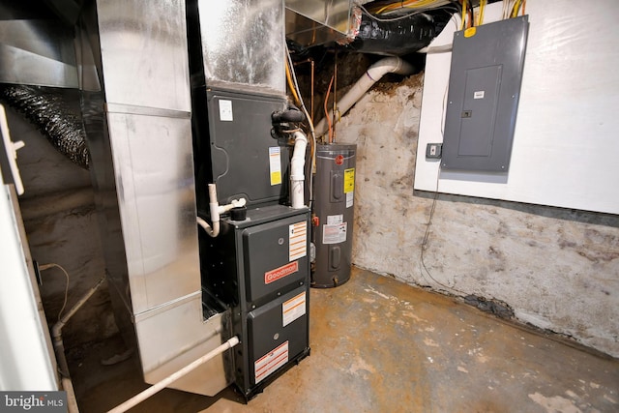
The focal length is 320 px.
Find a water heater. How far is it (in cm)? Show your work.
Position in the image: (334, 214)
Edges: (330, 286), (337, 144)
Size in the image = √((337 − 330)² + (286 − 144)²) = 142 px
True size ≈ 106.7 cm
Depth = focal length × true size / size in the image = 320 × 106.7 / 142 = 240.5 cm
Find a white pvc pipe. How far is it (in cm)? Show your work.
Position in the image: (366, 85)
Edges: (315, 128), (399, 58)
Size in the image = √((399 − 315)² + (128 − 58)²) = 109 px
True size ≈ 78.8 cm
Depth = focal length × true size / size in the image = 320 × 78.8 / 109 = 231.3 cm
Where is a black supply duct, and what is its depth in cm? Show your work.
Position in the image: (398, 33)
Edges: (346, 44), (450, 17)
Size in the image = √((450 − 346)² + (44 − 17)²) = 107 px
True size ≈ 68.2 cm
Depth = focal length × true size / size in the image = 320 × 68.2 / 107 = 204.0 cm
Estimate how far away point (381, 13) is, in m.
2.059
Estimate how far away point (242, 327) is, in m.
1.480
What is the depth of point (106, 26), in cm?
106.2
